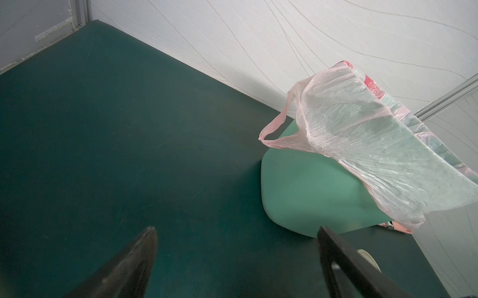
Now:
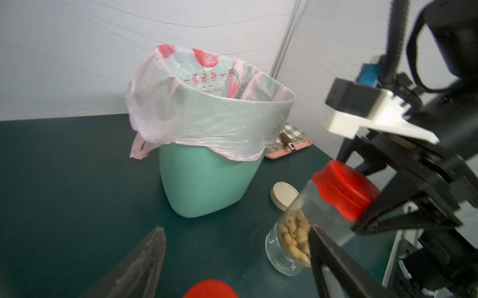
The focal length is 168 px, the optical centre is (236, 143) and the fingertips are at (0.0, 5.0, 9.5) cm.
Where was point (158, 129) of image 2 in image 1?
[326, 139]
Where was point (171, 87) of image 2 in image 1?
[372, 111]
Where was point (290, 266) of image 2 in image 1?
out of view
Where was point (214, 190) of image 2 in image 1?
[317, 216]
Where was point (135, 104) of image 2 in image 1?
[305, 103]
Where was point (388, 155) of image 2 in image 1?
out of view
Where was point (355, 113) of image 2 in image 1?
out of view
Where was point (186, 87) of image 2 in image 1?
[398, 122]
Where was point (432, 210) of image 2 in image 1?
out of view
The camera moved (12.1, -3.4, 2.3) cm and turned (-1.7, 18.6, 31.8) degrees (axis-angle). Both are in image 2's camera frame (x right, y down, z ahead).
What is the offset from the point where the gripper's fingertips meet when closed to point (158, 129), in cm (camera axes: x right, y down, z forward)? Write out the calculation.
In image 1: (326, 139)
Lens distortion: small
Corrected for the turn = (326, 139) rotated by (1.7, -18.6, -31.8) degrees = (252, 106)
Shift in x = 252 - 158 = 94 px
Pixels from centre = 252 - 236 = 16 px
Depth = (focal length * move right - pixels from centre * move ahead) / shift = (168 * 12.1 - 16 * 2.3) / 94 = (2032.8 - 36.8) / 94 = 1996 / 94 = 21.2 cm
Right of the camera = (x - centre x) * depth / focal length = (158 - 236) * 21.2 / 168 = -9.8 cm
Down from the camera = (y - centre y) * depth / focal length = (129 - 143) * 21.2 / 168 = -1.8 cm
Offset = (right, down, depth) - fingertips = (-9.8, -1.8, 21.2) - (0.0, 5.0, 9.5) = (-9.8, -6.8, 11.7) cm
Between the fingers? no
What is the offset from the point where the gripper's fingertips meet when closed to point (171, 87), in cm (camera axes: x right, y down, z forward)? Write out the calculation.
In image 1: (372, 111)
Lens distortion: small
Corrected for the turn = (372, 111) rotated by (1.7, -18.6, -31.8) degrees = (271, 67)
Shift in x = 271 - 171 = 100 px
Pixels from centre = 271 - 236 = 35 px
Depth = (focal length * move right - pixels from centre * move ahead) / shift = (168 * 12.1 - 35 * 2.3) / 100 = (2032.8 - 80.5) / 100 = 1952.3 / 100 = 19.5 cm
Right of the camera ~ -7.6 cm
Down from the camera ~ -6.2 cm
Offset = (right, down, depth) - fingertips = (-7.6, -6.2, 19.5) - (0.0, 5.0, 9.5) = (-7.6, -11.2, 10.0) cm
Between the fingers? no
